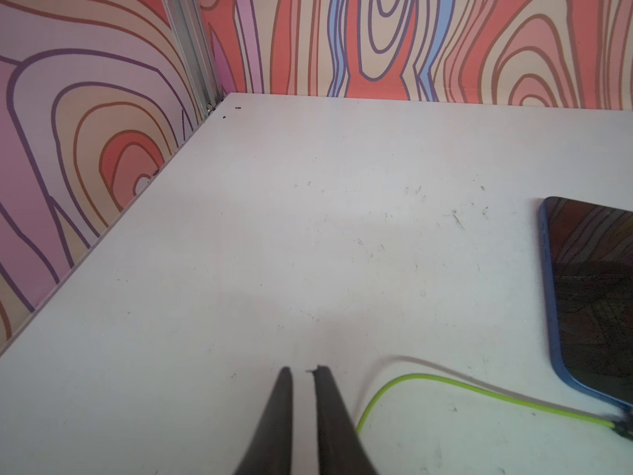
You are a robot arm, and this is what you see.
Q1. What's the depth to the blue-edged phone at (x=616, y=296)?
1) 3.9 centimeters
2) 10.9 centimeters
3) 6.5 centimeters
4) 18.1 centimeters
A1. 4) 18.1 centimeters

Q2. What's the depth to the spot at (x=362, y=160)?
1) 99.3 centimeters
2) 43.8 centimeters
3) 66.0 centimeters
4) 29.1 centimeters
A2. 4) 29.1 centimeters

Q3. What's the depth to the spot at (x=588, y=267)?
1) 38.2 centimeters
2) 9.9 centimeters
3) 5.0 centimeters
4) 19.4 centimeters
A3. 4) 19.4 centimeters

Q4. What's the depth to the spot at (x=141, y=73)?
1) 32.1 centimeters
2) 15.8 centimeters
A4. 1) 32.1 centimeters

